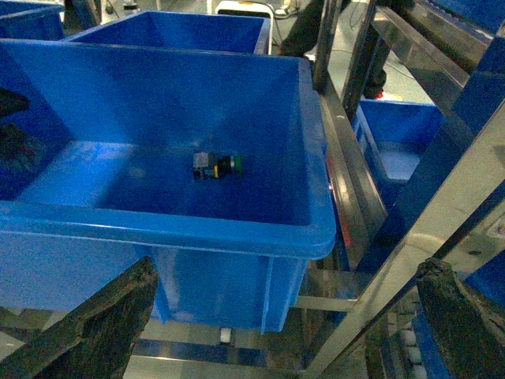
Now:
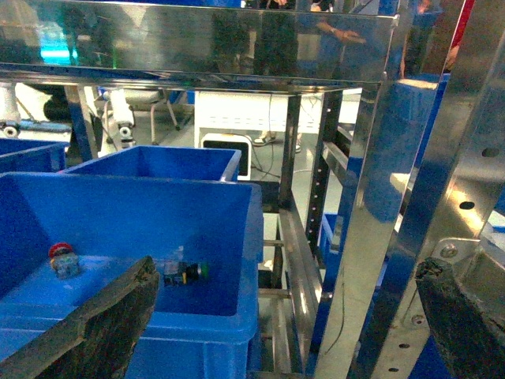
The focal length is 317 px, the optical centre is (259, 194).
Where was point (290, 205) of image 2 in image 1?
[326, 89]
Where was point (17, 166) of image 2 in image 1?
[8, 33]
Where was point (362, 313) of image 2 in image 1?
[456, 223]
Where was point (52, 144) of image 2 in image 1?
[44, 7]
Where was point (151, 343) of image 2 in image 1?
[203, 251]
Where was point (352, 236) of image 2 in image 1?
[491, 126]
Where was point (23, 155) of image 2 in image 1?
[11, 19]
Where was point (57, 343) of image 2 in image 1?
on the gripper
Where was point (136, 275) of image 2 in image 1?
on the gripper
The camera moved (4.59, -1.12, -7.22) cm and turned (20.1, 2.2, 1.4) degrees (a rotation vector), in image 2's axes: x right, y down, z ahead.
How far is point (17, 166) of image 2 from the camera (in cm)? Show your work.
In image 1: (8, 33)
Lens distortion: small
Without the rotation = (8, 33) rotated by (-20.1, -2.2, -1.4) degrees = (12, 159)
Parallax in y = 159 − 166 = -7 px, too small to triangulate
Estimated depth ≈ 83.4 cm
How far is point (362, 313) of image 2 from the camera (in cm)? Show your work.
In image 1: (456, 223)
Lens distortion: small
Without the rotation = (456, 223) rotated by (-20.1, -2.2, -1.4) degrees = (460, 336)
Parallax in x = 460 − 362 = 98 px
Pixels from centre = 460 − 259 = 201 px
Depth = (focal length × move right − pixels from centre × move ahead) ÷ parallax = (317 × 4.59 − 201 × (-7.22)) ÷ 98 = (1455.03 − (-1451.22)) ÷ 98 = 2906.25 ÷ 98 = 29.7 cm
